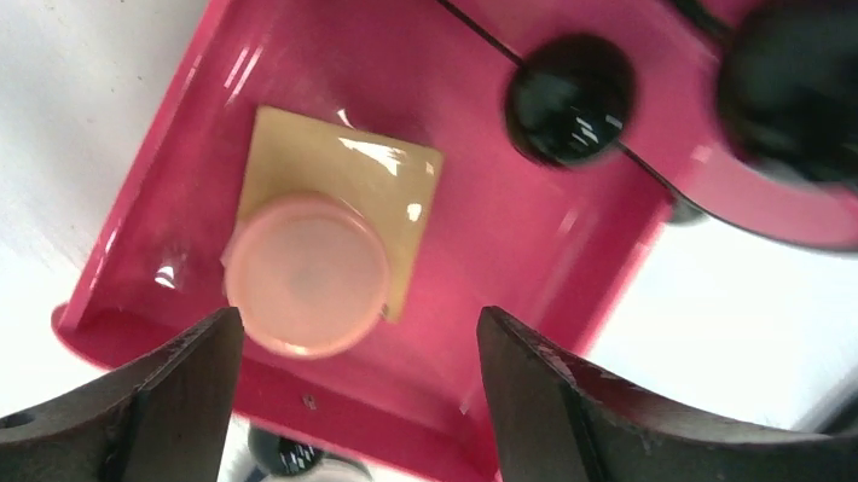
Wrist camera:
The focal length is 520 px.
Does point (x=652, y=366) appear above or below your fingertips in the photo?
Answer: below
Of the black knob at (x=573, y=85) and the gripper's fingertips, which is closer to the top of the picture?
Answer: the black knob at (x=573, y=85)
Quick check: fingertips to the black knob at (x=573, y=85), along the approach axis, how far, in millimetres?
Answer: 14
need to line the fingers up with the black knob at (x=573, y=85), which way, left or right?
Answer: right
